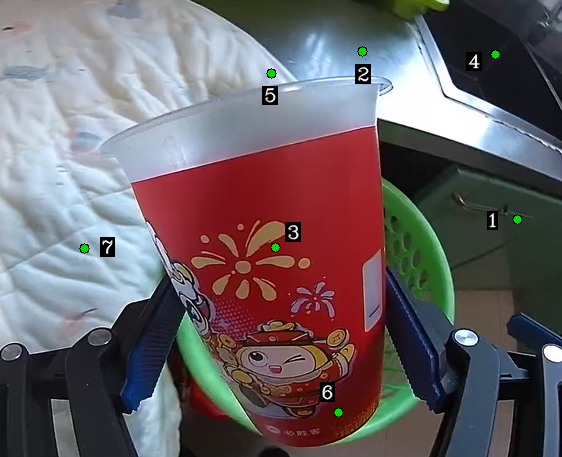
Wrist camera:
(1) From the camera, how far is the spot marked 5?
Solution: Approx. 26.2 cm.
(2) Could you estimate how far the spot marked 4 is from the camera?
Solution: Approx. 63.3 cm.
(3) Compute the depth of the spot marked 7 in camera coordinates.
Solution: Approx. 17.1 cm.
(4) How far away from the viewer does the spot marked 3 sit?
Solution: Approx. 7.4 cm.
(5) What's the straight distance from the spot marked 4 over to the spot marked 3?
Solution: Approx. 90.4 cm.
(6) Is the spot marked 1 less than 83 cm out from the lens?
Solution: Yep.
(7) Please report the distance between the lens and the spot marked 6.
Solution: Approx. 10.1 cm.
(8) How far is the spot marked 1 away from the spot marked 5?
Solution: Approx. 50.6 cm.
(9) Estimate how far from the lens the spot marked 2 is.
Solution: Approx. 32.3 cm.
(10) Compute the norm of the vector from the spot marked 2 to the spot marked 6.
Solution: Approx. 34.9 cm.
